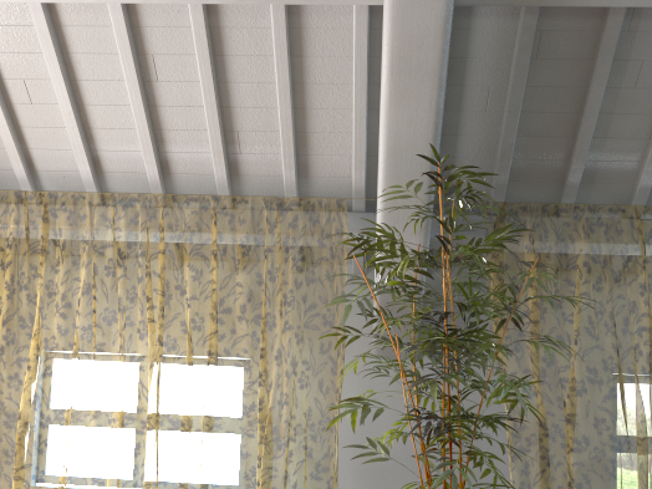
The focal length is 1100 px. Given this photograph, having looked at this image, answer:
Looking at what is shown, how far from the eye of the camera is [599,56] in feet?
19.4

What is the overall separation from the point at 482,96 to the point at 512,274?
22.8 ft

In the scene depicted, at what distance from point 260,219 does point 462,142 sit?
777 centimetres

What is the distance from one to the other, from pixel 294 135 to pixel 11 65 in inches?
65.7

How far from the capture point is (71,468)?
14.5m

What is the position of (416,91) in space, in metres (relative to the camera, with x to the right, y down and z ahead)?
(0.44, -0.75, 5.45)

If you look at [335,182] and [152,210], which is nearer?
[335,182]

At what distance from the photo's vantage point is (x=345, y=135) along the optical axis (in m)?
6.58

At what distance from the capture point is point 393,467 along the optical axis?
291 inches

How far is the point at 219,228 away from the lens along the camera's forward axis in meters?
14.4

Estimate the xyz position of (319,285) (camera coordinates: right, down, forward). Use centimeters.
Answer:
(-9, 52, 1394)

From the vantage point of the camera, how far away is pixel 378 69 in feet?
20.1

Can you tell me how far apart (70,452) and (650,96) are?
10.5m

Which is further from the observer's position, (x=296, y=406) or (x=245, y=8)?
(x=296, y=406)

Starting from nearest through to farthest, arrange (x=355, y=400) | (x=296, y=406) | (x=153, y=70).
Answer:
(x=355, y=400), (x=153, y=70), (x=296, y=406)

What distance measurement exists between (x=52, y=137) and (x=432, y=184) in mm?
2480

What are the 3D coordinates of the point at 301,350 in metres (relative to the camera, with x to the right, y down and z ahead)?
(-0.29, 1.24, 12.90)

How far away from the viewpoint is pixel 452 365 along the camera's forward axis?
5.32m

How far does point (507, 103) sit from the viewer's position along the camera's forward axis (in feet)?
20.5

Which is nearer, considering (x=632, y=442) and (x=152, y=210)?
(x=632, y=442)

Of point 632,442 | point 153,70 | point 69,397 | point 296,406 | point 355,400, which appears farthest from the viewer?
point 69,397

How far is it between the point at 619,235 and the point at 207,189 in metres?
6.58

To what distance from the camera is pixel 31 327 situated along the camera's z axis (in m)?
15.4
